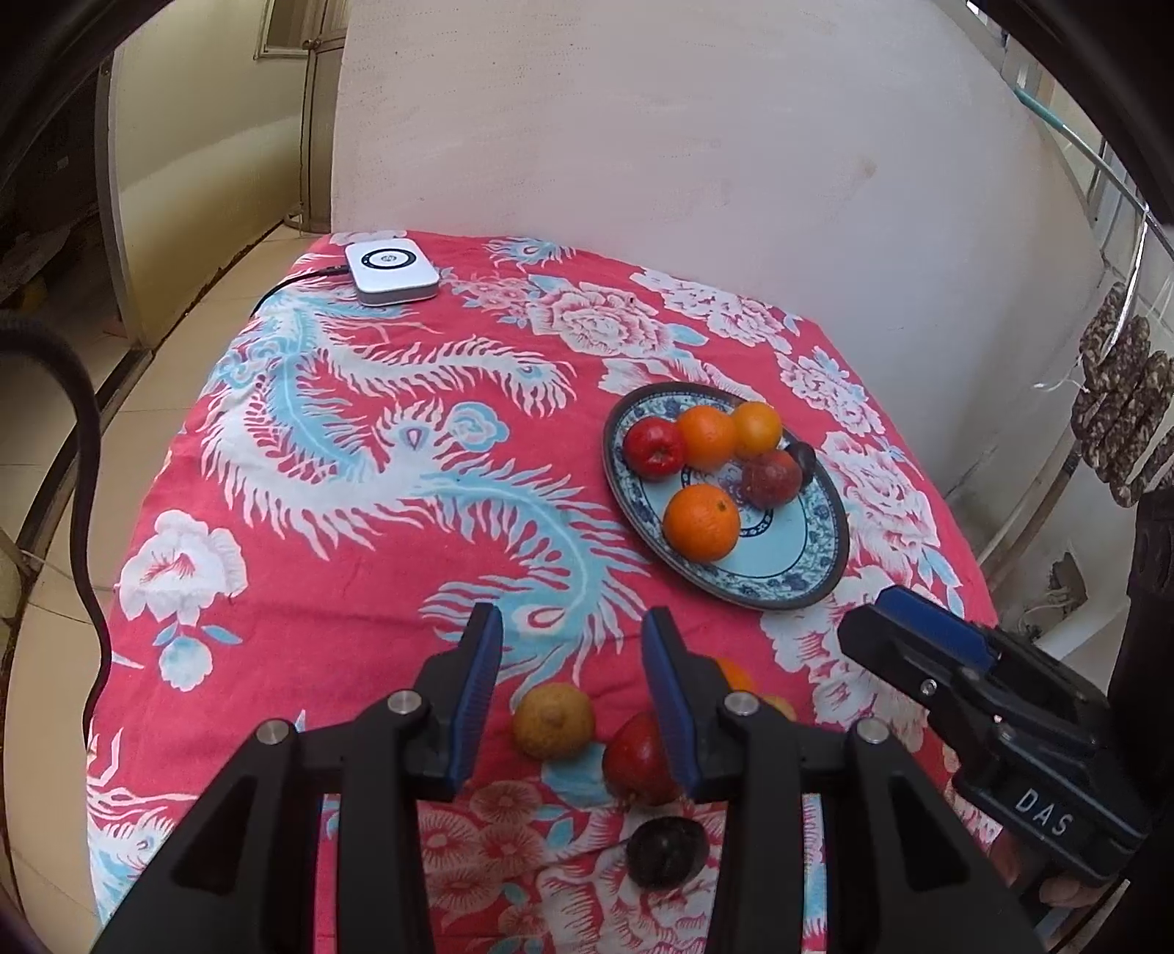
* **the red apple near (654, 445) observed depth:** 8 in
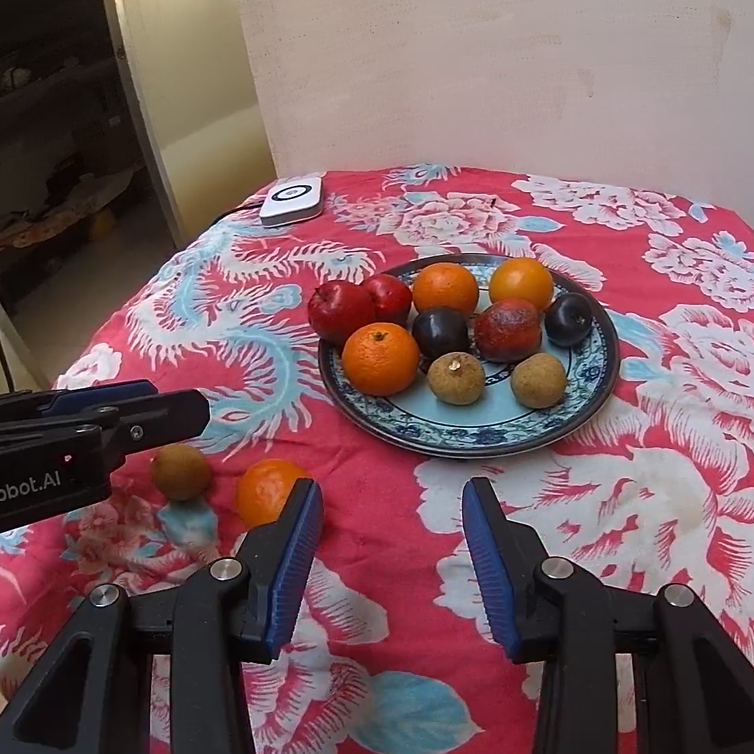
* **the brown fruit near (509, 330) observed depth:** 7 in
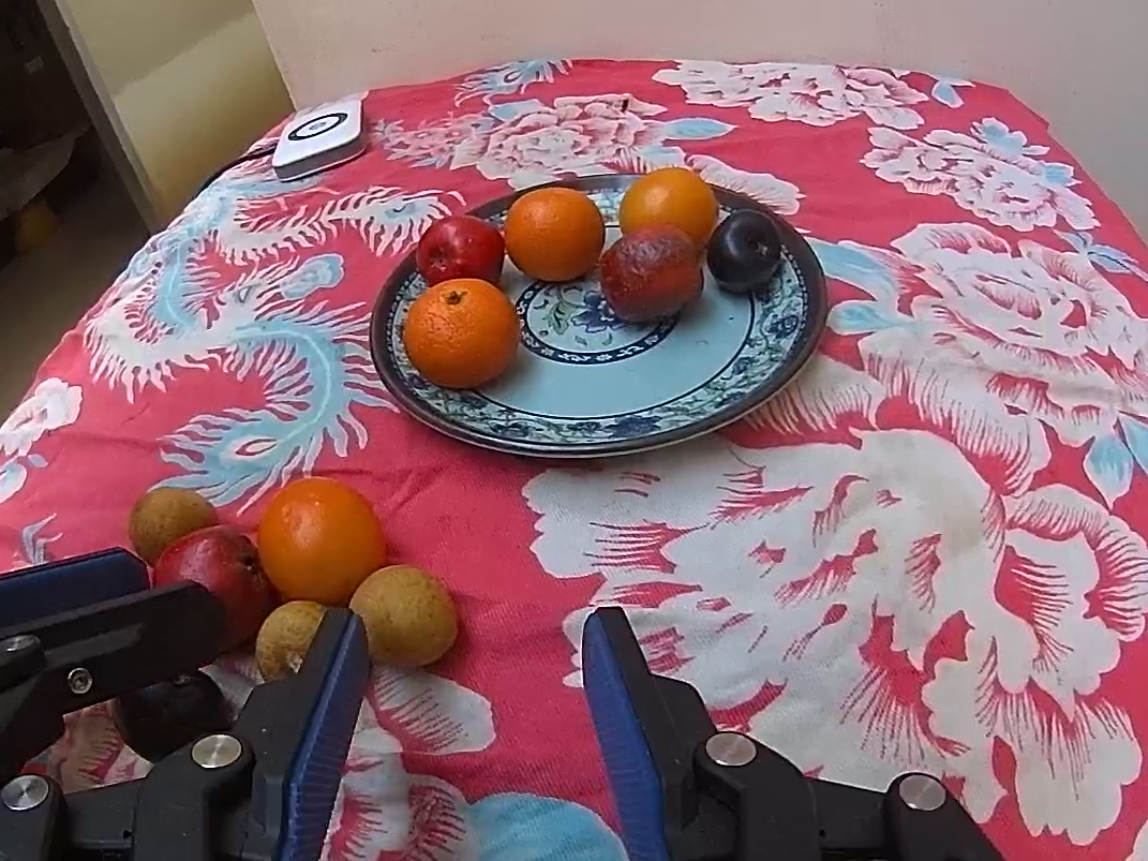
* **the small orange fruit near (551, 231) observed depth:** 8 in
